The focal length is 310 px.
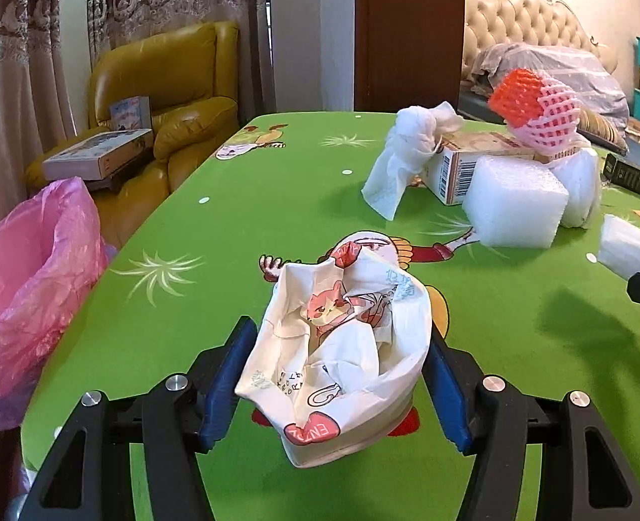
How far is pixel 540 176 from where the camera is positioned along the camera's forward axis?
7.24 inches

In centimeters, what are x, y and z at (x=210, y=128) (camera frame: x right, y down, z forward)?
(-34.9, -40.7, 86.6)

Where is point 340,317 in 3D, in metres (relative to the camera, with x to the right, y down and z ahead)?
(0.007, 0.020, 0.110)

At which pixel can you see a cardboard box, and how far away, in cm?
(470, 158), 22.1 cm

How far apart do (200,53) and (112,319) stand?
4.665 feet

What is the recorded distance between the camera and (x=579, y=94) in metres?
1.138

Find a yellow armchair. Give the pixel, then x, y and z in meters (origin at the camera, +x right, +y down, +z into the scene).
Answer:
(159, 116), at (-0.741, -0.640, 1.159)

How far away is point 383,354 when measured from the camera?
99mm

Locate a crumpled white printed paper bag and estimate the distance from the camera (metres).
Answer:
[339,347], 0.099 metres

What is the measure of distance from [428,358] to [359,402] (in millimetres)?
31

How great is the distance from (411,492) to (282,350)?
80 millimetres

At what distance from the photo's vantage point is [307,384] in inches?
3.60

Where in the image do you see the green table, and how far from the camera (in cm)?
[284,181], 29.9 cm

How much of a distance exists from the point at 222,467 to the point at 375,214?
208 millimetres

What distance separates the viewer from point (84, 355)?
148mm

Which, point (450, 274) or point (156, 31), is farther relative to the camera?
point (156, 31)

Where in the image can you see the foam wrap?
(635, 254)

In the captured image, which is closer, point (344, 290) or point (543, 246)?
point (344, 290)

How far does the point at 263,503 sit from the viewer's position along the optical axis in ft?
0.313

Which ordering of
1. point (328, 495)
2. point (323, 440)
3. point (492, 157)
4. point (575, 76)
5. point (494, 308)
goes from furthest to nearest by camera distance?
point (575, 76) → point (492, 157) → point (494, 308) → point (328, 495) → point (323, 440)

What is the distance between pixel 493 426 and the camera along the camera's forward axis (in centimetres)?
5.9

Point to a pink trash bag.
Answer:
[18, 276]

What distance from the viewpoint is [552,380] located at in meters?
0.120
